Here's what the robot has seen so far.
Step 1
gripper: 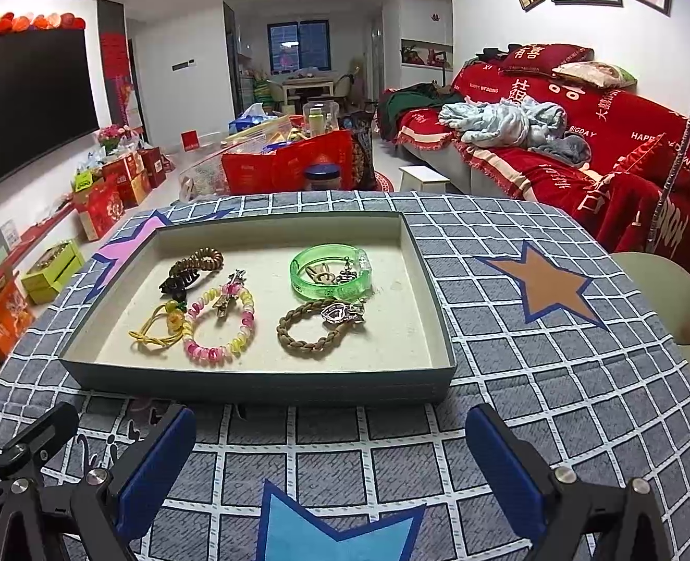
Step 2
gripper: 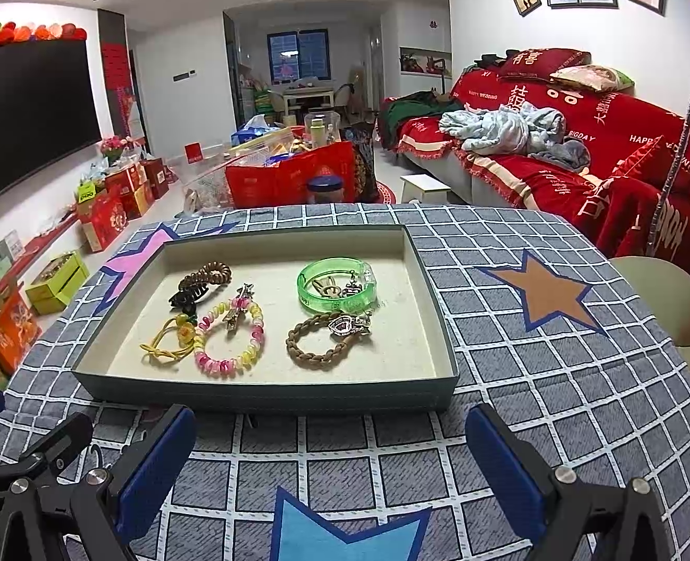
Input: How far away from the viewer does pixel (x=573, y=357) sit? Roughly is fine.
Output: about 22 cm
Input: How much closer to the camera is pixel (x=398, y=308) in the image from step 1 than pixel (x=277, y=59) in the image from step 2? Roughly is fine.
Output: 457 cm
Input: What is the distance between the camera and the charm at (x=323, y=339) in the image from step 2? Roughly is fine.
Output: about 25 cm
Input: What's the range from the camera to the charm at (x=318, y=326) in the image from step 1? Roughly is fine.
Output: about 24 cm
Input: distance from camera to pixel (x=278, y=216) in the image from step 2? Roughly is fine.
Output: about 47 cm
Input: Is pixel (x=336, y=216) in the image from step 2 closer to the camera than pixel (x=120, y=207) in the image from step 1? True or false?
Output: true
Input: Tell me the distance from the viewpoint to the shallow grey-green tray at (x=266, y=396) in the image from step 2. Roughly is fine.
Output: about 18 cm
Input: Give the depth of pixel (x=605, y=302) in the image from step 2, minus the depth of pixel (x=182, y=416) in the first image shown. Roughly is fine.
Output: 20 cm
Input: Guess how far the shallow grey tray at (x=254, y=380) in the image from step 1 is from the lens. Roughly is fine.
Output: about 17 cm
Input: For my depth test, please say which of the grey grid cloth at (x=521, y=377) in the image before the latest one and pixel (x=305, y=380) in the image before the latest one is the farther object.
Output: the grey grid cloth at (x=521, y=377) in the image before the latest one
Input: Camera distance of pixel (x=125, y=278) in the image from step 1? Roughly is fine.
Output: about 28 cm
